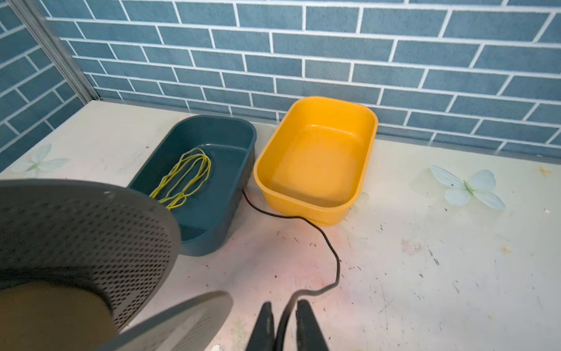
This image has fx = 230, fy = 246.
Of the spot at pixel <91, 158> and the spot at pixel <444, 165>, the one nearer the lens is the spot at pixel <444, 165>.
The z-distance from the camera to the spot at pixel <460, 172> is 42.2 cm.
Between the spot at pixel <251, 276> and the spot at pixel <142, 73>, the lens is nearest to the spot at pixel <251, 276>.
